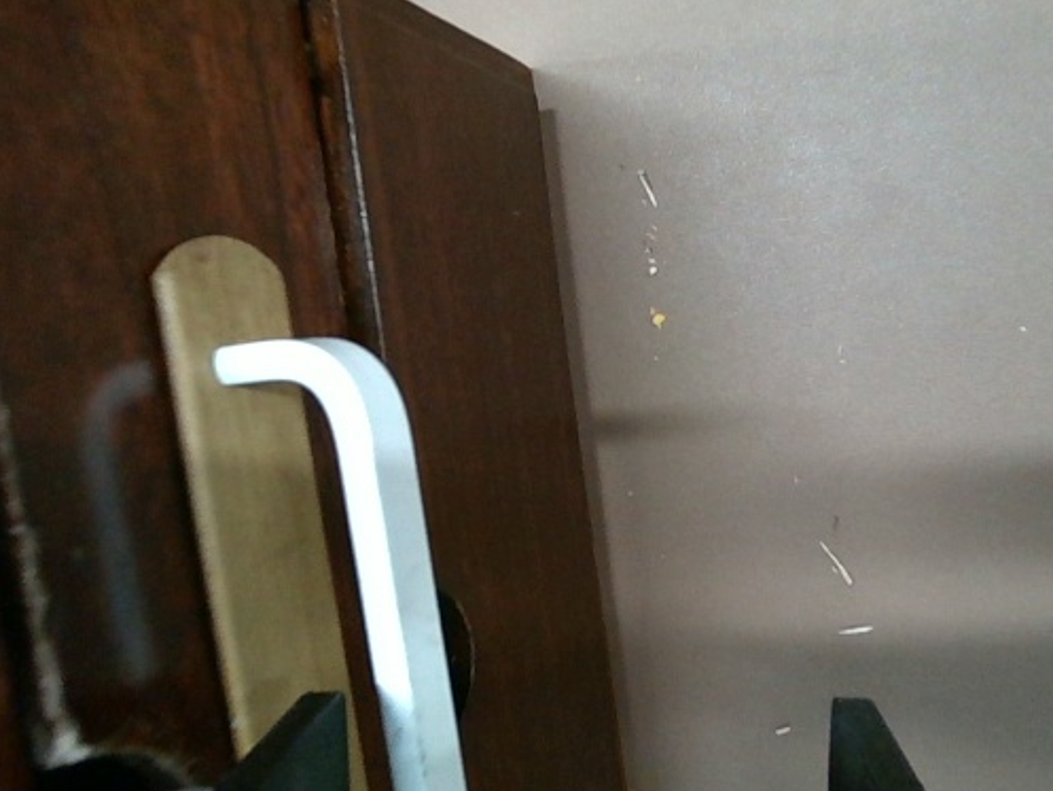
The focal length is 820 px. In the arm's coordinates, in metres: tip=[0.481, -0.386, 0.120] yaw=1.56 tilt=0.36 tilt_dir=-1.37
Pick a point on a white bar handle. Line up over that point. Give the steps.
White bar handle: pixel (350, 384)
Going straight down, the gripper lands at: (742, 526)
Error right in the picture: about -0.033 m
Error up in the picture: about 0.070 m
Picture right, in the arm's axes = (cos(yaw), sin(yaw)) = (cos(1.56), sin(1.56)) = (0.011, 1.000)
Picture up, in the arm's axes = (-sin(yaw), cos(yaw)) = (-1.000, 0.011)
Move = error right * picture right + error up * picture up = -0.033 * (0.011, 1.000) + 0.070 * (-1.000, 0.011) = (-0.070, -0.032) m
Goal = tip + move = (0.481, -0.386) + (-0.070, -0.032) = (0.411, -0.418) m
Length of the move = sqrt((-0.070)^2 + (-0.032)^2) = 0.077 m
Lined up before the move (within 0.02 m)? 0.077 >= 0.02, so no
